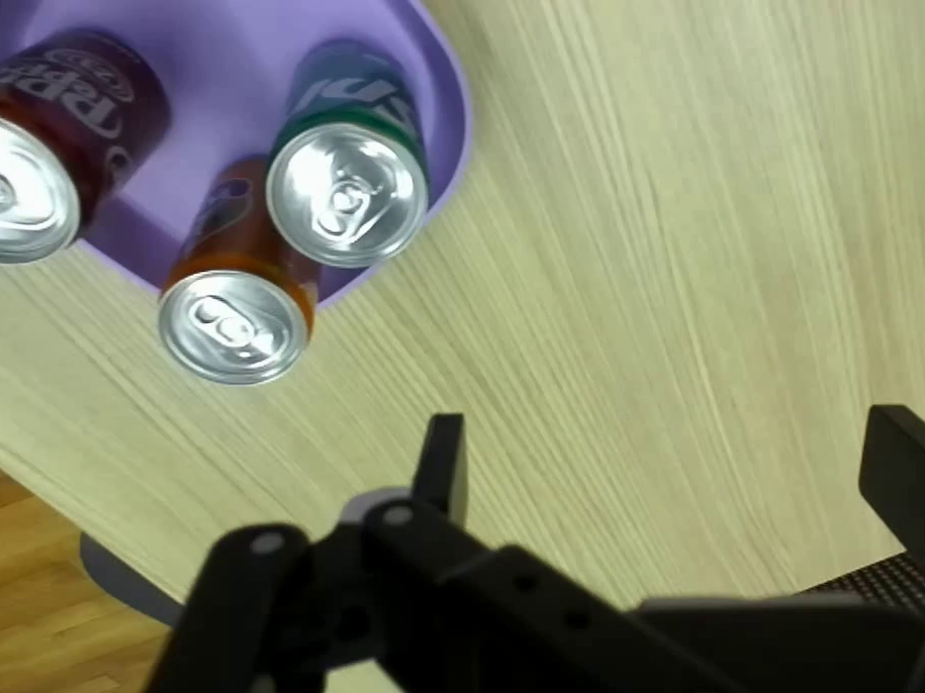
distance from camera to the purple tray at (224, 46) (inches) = 12.6
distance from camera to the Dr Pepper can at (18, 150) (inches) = 9.2
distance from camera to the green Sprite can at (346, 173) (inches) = 9.9
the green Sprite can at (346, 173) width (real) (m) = 0.051
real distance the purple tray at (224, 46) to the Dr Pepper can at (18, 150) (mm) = 115
